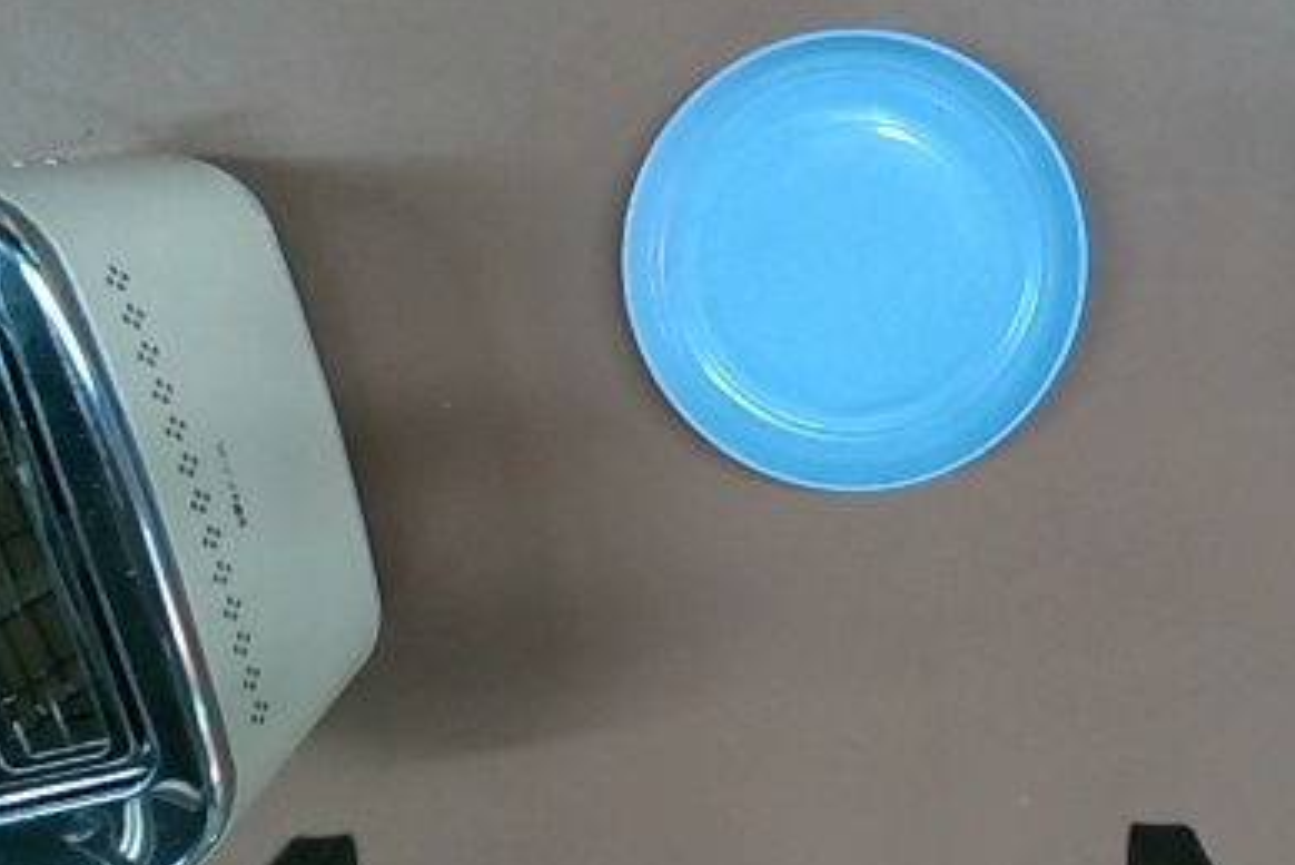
The real width of the blue plate is roughly 0.199m.
